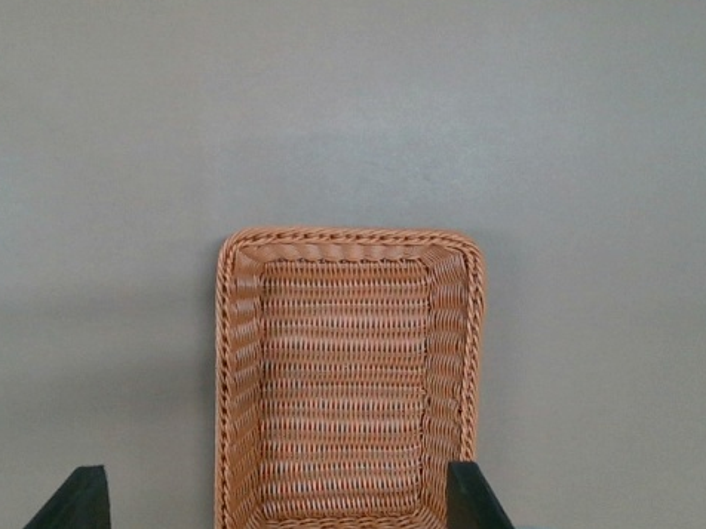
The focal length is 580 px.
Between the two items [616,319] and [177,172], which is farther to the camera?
[616,319]

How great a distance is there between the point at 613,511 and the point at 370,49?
1.776 ft

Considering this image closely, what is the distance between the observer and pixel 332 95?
0.558 metres

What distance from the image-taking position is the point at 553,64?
57.2 cm

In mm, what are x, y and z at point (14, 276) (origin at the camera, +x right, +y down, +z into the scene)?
(-339, 12, 551)

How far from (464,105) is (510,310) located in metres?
0.210

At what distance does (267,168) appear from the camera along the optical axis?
0.560 m

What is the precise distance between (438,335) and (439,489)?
0.512 ft

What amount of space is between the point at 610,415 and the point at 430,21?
44.1cm

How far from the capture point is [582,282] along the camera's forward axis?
23.46 inches

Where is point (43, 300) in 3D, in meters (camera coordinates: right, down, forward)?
(-0.310, 0.036, 0.555)

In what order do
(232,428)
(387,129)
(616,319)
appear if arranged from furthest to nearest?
(616,319)
(387,129)
(232,428)

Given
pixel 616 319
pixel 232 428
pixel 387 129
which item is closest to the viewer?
pixel 232 428

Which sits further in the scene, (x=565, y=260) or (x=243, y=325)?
(x=565, y=260)

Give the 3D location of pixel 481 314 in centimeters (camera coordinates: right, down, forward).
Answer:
(11.4, 4.5, 52.3)

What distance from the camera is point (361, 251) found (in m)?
0.549

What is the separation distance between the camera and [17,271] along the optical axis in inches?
21.66

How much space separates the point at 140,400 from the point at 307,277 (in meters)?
0.213

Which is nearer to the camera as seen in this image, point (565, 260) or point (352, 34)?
point (352, 34)

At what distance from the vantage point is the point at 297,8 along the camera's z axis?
547 millimetres

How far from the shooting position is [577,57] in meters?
0.573

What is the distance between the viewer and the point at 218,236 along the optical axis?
1.845 ft

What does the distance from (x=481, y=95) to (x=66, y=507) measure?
1.749 ft
